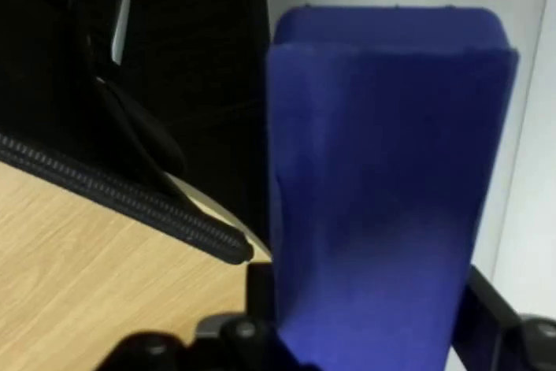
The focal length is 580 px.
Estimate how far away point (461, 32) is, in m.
0.122
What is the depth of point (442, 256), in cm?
14.3
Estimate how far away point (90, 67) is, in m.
0.582
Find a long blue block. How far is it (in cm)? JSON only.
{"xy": [391, 78], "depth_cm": 12.2}
